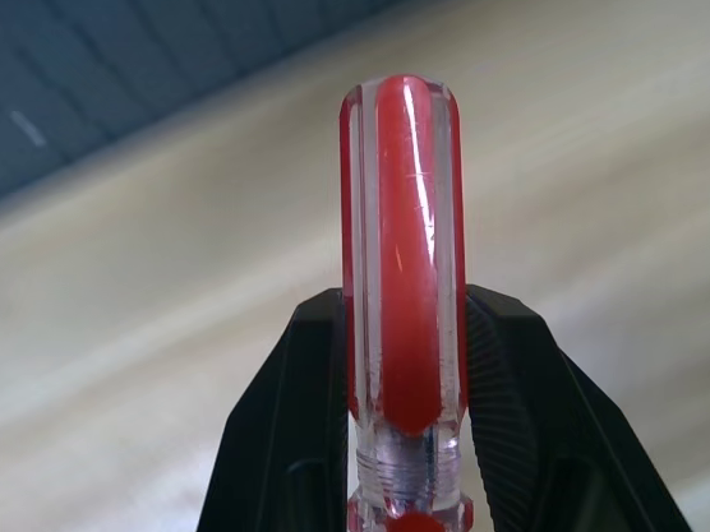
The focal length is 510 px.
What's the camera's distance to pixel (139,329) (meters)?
about 0.221 m

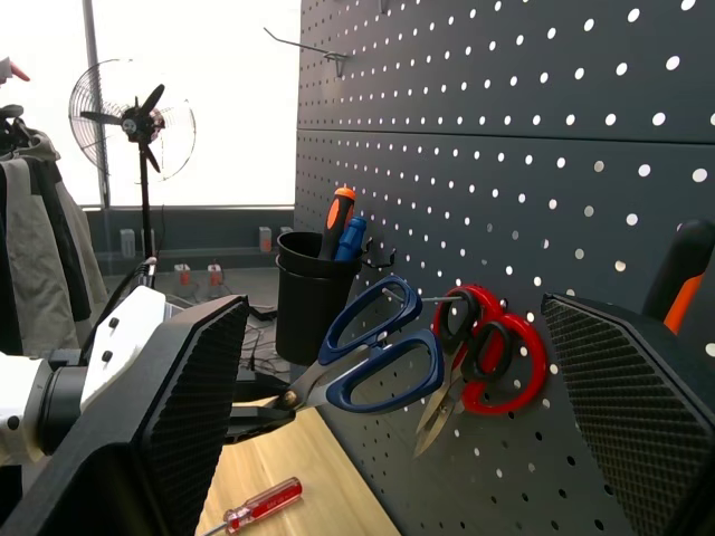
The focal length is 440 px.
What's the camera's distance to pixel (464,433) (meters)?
about 0.331 m

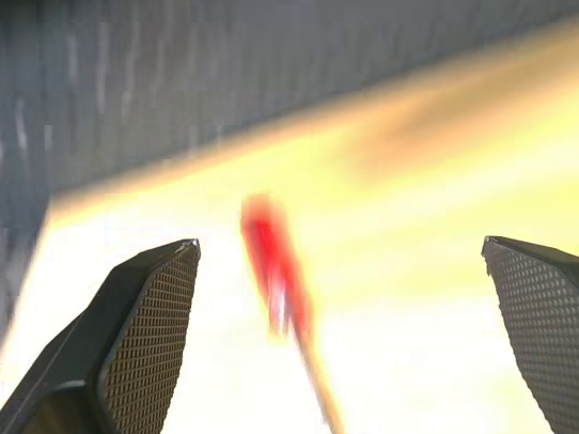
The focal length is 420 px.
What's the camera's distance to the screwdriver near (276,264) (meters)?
about 0.256 m

